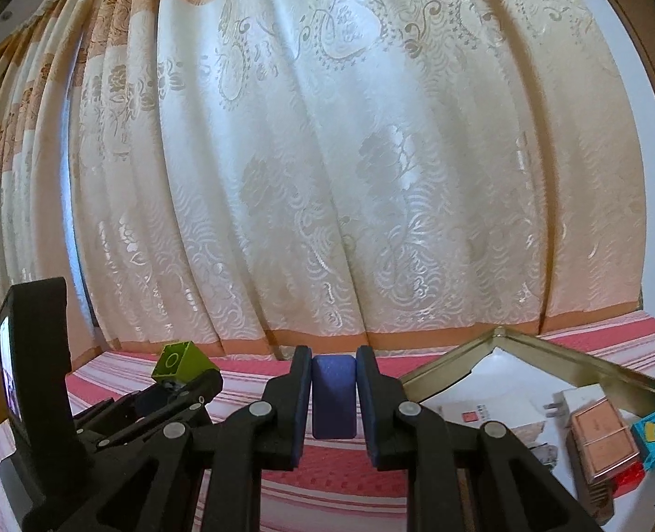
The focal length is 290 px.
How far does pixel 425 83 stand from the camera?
0.330 meters

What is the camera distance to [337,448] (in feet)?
0.758

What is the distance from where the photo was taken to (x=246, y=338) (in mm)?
425

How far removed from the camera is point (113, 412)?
0.437ft

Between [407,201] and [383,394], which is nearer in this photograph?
[383,394]

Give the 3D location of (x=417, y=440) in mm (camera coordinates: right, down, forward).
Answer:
(23, 44, 60)

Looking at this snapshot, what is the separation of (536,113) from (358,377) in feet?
1.297

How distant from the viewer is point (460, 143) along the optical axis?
323 millimetres

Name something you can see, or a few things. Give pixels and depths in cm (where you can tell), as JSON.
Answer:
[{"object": "copper-coloured box", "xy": [603, 438]}, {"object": "gold-rimmed tin", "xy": [558, 351], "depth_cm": 22.2}, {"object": "blue-purple block", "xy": [333, 394], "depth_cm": 10.7}, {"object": "white plug", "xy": [577, 399]}]

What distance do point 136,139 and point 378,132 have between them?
1.252 feet

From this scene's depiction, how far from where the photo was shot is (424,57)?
31.5cm

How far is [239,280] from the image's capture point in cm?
41.0

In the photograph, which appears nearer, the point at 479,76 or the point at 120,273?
the point at 479,76

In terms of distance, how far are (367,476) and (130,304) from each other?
0.531 m

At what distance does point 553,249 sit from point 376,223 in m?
0.252

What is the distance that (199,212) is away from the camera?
14.66 inches

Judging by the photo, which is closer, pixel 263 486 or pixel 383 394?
pixel 383 394

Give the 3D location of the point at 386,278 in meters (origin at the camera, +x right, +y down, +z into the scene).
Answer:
(0.078, 0.016, 0.371)
